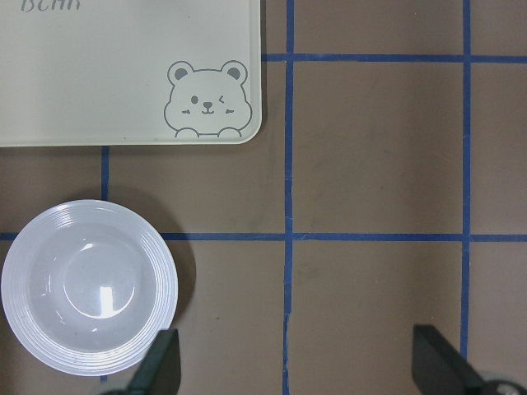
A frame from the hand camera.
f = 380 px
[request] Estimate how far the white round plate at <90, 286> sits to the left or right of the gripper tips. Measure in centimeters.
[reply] 24.4cm left
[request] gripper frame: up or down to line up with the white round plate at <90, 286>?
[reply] down
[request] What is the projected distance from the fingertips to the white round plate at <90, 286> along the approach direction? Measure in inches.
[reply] 13.2in
